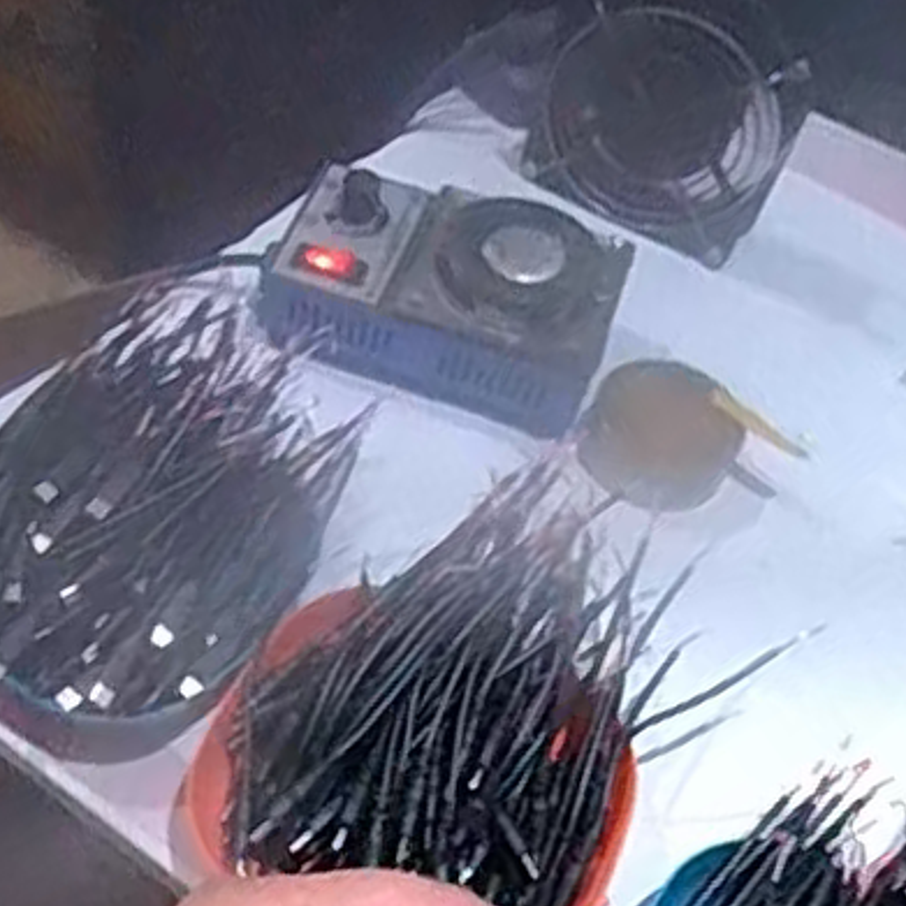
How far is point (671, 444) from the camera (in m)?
0.559
